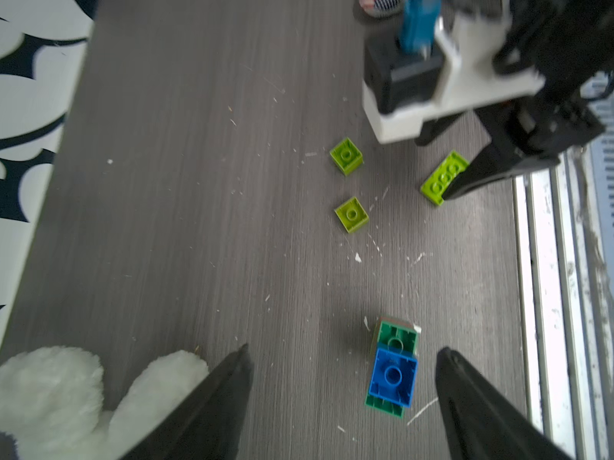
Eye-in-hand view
TCP approach distance the blue brick near (396, 365) - 70 mm
the white plush teddy bear near (38, 401) depth - 226 mm
L/R of the white plush teddy bear near (38, 401) w.r.t. gripper - left
